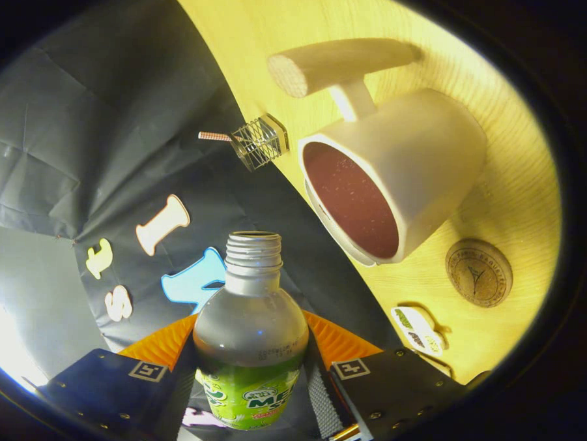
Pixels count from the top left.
Is pixel column 280, row 192 at a shallower depth than pixel column 288, row 289?
Answer:
nope
Length of the straight line joining pixel column 339, row 316 and pixel column 403, row 288? Report lengths in cm. Leave out the unit.
Answer:
29.1
Please compare pixel column 403, row 288 and pixel column 367, row 234 and say which is nearer to the camera.
Answer:
pixel column 367, row 234
Give me the range from the camera to pixel column 111, row 250. Report lengths in cm. Leave out the unit.
Answer:
75.6
how far apart pixel column 280, row 192 and pixel column 288, row 289
Report lengths in cm. Leave out the unit.
Answer:
34.8
is pixel column 181, row 96 further away than 30cm from cam
Answer:
yep
